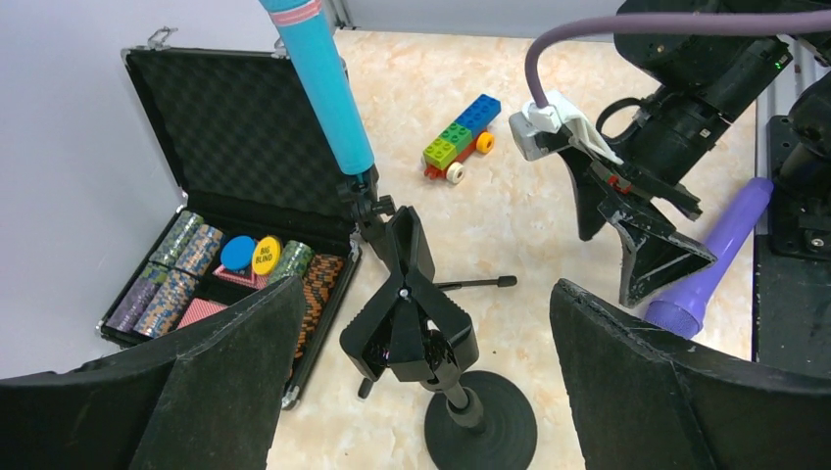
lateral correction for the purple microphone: Right
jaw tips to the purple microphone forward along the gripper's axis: 4.7 inches
